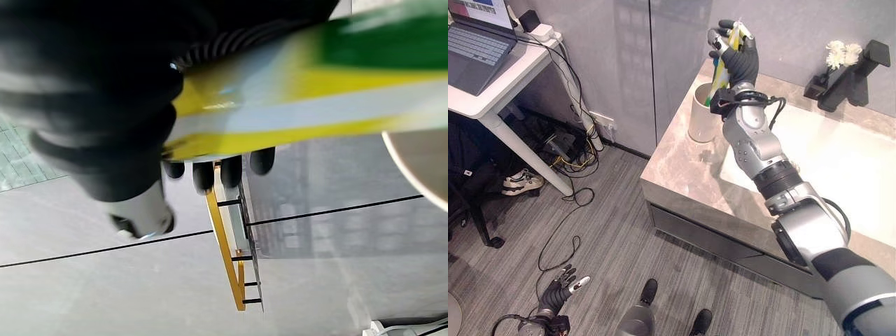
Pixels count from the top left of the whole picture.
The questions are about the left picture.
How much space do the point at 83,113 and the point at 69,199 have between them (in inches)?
19.01

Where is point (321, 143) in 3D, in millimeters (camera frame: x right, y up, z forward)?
(207, 68, 426)

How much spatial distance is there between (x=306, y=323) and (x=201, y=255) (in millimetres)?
431

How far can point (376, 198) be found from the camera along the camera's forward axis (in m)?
0.464

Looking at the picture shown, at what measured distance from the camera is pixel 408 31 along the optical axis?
0.229 feet

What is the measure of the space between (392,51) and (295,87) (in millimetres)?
37

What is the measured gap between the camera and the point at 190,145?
0.430ft

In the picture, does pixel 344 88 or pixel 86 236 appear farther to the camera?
pixel 86 236

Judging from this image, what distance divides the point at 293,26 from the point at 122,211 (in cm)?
9.5

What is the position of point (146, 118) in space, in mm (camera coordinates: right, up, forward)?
(-21, 19, 70)

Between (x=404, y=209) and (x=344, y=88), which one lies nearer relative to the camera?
(x=344, y=88)

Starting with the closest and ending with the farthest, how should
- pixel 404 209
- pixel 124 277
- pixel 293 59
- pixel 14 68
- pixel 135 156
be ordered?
pixel 14 68, pixel 135 156, pixel 293 59, pixel 404 209, pixel 124 277

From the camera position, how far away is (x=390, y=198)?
45.9cm

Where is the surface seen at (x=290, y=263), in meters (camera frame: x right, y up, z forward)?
(0.195, -0.217, 0.565)

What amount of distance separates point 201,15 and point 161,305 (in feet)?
2.218

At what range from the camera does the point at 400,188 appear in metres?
0.445

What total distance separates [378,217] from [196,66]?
542 mm

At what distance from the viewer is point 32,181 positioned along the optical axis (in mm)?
448

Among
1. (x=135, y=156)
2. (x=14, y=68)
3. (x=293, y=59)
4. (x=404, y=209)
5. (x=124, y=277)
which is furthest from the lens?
(x=124, y=277)

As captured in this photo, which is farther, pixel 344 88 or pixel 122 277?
pixel 122 277

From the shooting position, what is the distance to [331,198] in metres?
0.479

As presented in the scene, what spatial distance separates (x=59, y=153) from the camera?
7.0cm

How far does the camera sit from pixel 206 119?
12.0 centimetres
